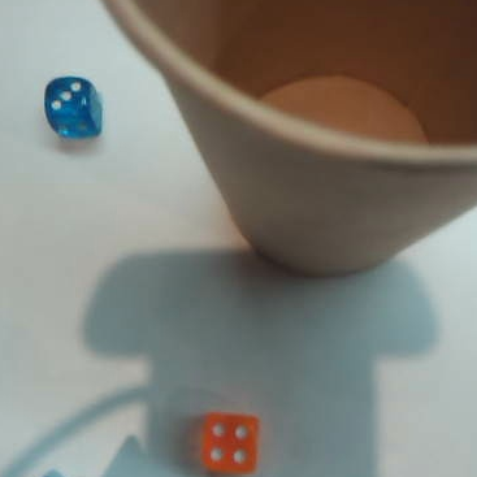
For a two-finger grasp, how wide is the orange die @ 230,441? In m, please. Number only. 0.012
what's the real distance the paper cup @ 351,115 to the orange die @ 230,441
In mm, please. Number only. 85
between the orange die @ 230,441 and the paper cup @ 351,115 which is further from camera paper cup
